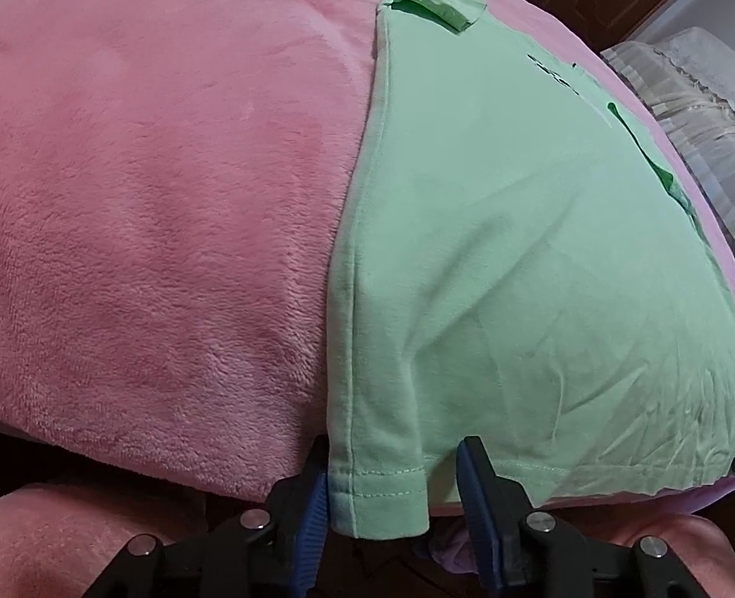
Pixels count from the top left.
The pink fleece blanket @ column 111, row 207 is at a depth of 0.087 m.
The light green garment @ column 519, row 276 lies at roughly 0.132 m from the camera.
The z-distance from the camera to the point at column 266, row 407 is 0.093 m.
